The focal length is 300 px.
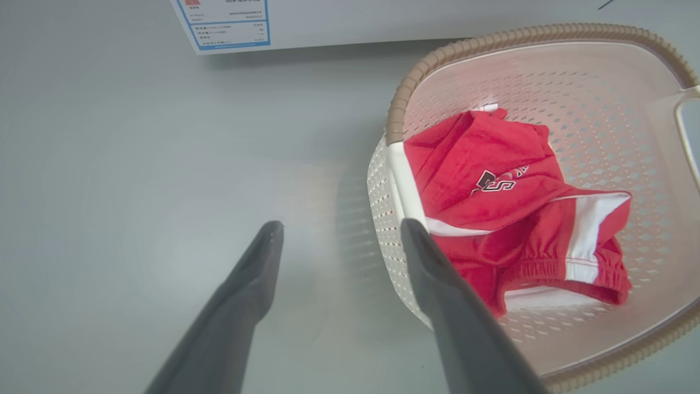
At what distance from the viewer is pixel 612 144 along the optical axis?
11.95 inches

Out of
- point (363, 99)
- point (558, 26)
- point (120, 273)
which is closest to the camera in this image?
point (558, 26)

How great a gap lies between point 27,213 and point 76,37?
18.7 cm

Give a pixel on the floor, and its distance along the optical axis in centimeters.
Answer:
[112,218], 28.0 centimeters

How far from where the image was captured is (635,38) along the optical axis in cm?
23.0

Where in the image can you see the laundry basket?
[381, 229]

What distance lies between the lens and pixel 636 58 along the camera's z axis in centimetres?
24.5

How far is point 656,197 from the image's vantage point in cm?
27.3

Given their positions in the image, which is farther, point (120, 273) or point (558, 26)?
point (120, 273)

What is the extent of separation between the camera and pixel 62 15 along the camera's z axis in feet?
0.98

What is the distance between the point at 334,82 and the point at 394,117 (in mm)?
187

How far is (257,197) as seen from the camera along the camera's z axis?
0.31m

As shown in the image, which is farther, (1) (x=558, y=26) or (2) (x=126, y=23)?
(2) (x=126, y=23)

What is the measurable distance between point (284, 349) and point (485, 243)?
222mm

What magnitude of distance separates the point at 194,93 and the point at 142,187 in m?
0.11

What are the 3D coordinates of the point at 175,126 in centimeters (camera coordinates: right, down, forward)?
(-17.9, -7.3, 30.3)

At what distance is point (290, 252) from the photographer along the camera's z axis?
30.5 cm

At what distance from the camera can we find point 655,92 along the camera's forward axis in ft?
0.84

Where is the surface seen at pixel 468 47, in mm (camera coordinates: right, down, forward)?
(79, -99, 197)
